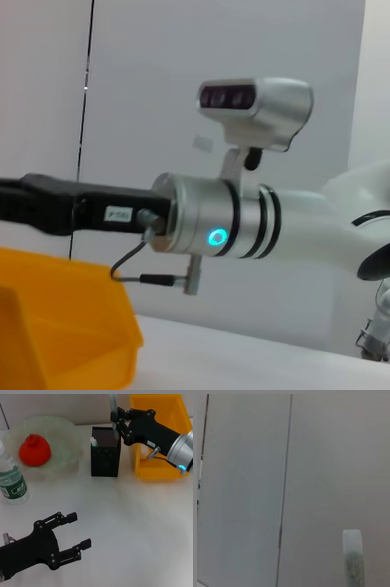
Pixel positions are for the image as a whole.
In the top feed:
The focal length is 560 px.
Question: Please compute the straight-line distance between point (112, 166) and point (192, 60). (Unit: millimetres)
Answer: Straight line: 198 millimetres.

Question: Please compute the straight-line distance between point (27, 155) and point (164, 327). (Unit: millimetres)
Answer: Straight line: 297 millimetres.

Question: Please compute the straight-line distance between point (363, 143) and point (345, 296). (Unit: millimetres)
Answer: Straight line: 579 millimetres.

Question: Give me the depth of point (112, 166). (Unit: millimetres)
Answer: Roughly 853 millimetres from the viewpoint.

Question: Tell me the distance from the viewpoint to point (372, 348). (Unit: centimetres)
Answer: Looks like 194.8 centimetres.

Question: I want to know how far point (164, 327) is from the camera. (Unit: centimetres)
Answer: 76.3 centimetres.

